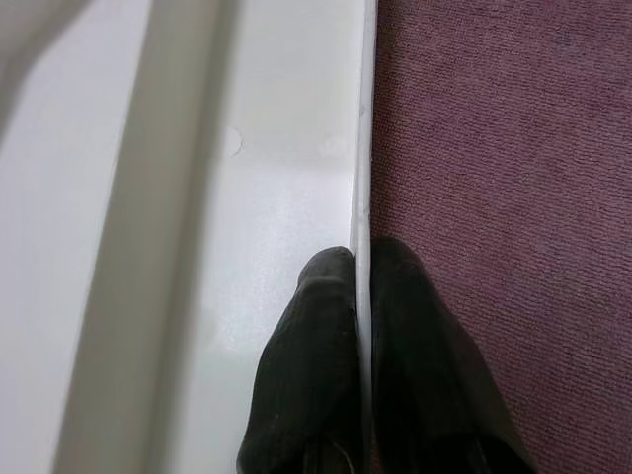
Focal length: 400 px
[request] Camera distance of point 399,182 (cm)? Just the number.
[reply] 13.5
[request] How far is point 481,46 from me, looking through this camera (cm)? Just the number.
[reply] 14.1
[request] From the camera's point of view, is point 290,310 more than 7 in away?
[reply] No
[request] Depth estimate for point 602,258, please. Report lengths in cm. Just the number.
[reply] 11.5
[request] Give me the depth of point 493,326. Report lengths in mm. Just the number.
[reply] 115
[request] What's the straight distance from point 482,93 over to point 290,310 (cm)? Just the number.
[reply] 10.8
